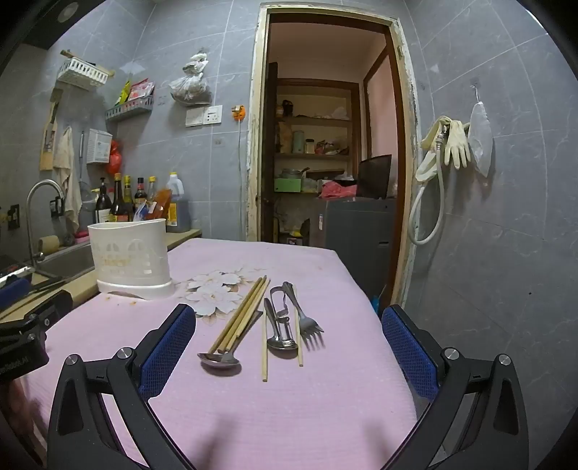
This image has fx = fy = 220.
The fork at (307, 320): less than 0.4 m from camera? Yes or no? yes
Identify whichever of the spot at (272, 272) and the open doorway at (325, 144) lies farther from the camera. open doorway at (325, 144)
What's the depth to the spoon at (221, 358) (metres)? 0.201
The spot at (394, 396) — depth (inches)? 6.0
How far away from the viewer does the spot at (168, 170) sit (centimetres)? 87.2
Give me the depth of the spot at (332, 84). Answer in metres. 1.816
